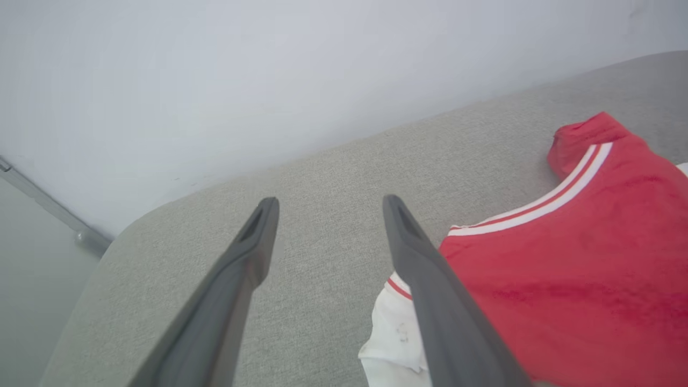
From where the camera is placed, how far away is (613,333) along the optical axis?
0.148 metres

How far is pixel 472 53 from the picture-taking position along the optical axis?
53.5cm

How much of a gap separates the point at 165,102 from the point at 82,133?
0.585 feet

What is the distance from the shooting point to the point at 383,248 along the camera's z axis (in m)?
0.255

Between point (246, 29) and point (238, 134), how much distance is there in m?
0.201

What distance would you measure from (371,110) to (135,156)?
0.504 meters

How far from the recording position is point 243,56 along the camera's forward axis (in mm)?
460

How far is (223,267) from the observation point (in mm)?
73

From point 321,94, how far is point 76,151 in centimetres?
50.3

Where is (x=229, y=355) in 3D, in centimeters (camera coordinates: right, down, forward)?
(-2.8, 4.1, 6.3)

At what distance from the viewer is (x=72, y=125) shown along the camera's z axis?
468 mm

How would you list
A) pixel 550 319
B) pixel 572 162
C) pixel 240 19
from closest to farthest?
pixel 550 319 → pixel 572 162 → pixel 240 19

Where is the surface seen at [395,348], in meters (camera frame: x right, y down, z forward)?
(0.037, 0.118, 0.188)

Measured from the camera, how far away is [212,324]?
60mm

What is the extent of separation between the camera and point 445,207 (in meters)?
0.276

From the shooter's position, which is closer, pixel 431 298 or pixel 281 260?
pixel 431 298

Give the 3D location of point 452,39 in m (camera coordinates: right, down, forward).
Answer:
(0.214, -0.287, 0.511)

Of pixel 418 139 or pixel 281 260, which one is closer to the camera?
pixel 281 260

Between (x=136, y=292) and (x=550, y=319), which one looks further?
(x=136, y=292)

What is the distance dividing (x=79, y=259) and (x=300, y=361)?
26.94 inches

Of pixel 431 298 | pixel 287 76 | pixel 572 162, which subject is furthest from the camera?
pixel 287 76

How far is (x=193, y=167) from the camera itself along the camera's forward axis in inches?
22.66

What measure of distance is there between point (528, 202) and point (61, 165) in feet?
2.650
